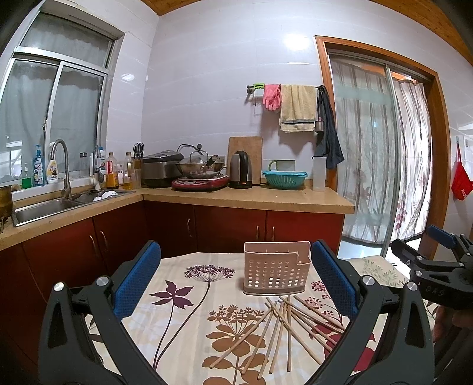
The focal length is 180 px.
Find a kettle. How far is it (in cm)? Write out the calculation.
Pixel: (240, 163)
Opposite edges: (229, 169), (251, 169)
Apparent size = 251 - 229 = 22 px
Actual size ≈ 13.6 cm
Depth = focal length * actual size / apparent size = 180 * 13.6 / 22 = 111.3 cm
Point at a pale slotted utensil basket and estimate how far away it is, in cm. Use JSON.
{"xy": [276, 268], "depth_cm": 43.6}
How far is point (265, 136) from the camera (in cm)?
130.6
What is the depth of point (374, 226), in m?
1.315
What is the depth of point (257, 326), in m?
0.337
